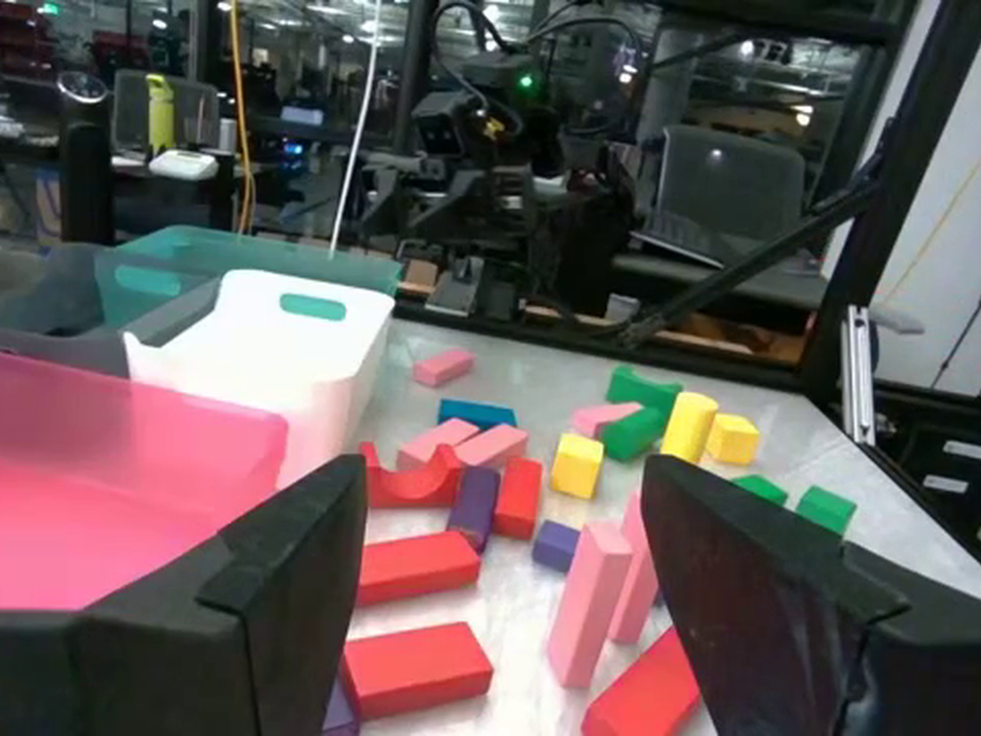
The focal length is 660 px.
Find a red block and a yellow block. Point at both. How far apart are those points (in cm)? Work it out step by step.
Red block: pixel (411, 671), depth ≈ 27.3 cm
Yellow block: pixel (579, 456), depth ≈ 45.1 cm
Gap across the image ≈ 12.8 cm
Depth gap = 45.1 - 27.3 = 17.8 cm
Distance = √(gap across the image² + depth gap²) = √(12.8² + 17.8²) = 21.9 cm
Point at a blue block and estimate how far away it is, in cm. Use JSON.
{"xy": [556, 538], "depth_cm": 38.8}
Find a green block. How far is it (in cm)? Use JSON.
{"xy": [828, 503], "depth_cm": 43.1}
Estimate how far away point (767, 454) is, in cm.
56.3
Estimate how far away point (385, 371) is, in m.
0.61
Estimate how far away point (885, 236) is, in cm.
67.1
